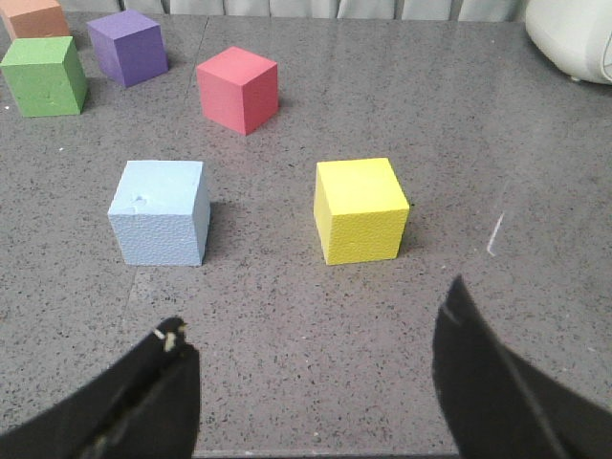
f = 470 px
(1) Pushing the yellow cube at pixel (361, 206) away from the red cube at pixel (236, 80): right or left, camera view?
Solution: Right
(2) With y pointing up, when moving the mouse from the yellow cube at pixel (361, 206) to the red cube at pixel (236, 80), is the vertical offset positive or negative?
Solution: Positive
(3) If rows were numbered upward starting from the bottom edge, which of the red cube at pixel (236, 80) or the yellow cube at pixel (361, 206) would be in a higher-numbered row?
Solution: The red cube
